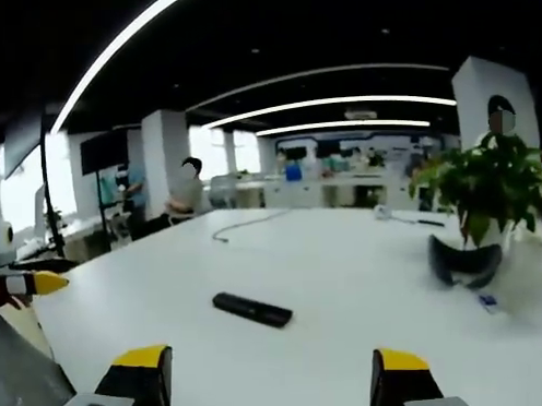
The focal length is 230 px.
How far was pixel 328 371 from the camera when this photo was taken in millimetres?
214

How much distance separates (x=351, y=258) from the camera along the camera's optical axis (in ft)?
1.76

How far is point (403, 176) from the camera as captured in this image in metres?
2.61

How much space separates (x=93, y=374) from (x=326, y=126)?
599.2 centimetres

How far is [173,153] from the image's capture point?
4132mm

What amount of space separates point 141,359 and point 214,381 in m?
0.20

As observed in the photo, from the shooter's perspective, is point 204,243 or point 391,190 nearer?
point 204,243

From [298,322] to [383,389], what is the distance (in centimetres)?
28.8

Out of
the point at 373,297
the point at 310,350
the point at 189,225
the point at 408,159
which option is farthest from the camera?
the point at 408,159

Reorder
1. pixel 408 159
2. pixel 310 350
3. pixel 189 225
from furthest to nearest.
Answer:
pixel 408 159 > pixel 189 225 > pixel 310 350

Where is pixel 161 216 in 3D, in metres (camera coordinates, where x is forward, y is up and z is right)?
(2.338, -0.120, -1.201)

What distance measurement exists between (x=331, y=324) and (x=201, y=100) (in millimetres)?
4650

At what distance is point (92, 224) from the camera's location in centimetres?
177.5

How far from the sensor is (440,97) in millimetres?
3610

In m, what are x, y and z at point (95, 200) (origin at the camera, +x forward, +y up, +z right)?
(3.387, 0.186, -3.215)

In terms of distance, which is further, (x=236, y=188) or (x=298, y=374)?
(x=236, y=188)

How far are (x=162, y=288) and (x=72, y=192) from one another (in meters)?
4.16

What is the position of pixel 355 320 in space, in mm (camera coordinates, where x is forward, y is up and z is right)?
(304, -176, 132)

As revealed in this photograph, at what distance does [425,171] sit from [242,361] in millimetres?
587

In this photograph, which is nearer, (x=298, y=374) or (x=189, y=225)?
(x=298, y=374)

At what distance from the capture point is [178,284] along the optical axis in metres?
0.48

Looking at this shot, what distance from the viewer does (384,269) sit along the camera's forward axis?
18.02 inches

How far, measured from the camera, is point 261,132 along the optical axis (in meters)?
5.91
